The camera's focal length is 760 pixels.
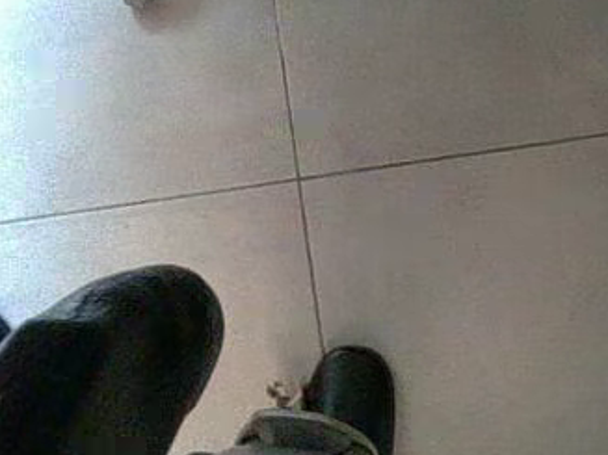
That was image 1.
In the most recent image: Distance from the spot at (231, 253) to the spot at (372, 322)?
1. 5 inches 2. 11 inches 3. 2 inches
1
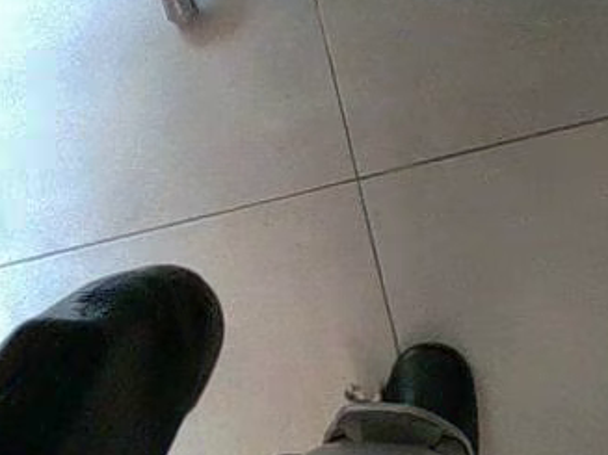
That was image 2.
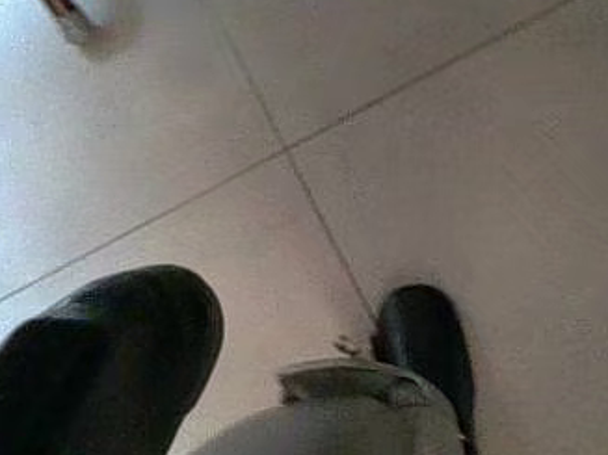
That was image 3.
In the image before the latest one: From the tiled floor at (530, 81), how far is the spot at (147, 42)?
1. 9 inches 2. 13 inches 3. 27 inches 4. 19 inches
2
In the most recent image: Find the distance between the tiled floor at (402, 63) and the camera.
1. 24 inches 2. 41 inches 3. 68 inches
1
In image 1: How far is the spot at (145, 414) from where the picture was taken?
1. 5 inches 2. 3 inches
2
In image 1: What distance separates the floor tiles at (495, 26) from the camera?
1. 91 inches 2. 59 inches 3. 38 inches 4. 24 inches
4
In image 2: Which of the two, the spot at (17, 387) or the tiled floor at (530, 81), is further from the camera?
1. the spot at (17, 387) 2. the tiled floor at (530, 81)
2
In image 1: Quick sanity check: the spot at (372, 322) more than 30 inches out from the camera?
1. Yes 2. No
2
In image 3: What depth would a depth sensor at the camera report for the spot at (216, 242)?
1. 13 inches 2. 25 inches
2
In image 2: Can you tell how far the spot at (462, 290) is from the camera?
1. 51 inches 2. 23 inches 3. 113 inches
2
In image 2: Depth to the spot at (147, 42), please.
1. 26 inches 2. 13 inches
1
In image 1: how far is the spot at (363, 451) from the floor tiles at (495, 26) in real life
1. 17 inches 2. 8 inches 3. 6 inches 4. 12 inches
1
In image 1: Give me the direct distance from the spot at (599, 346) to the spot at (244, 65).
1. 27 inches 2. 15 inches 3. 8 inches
2
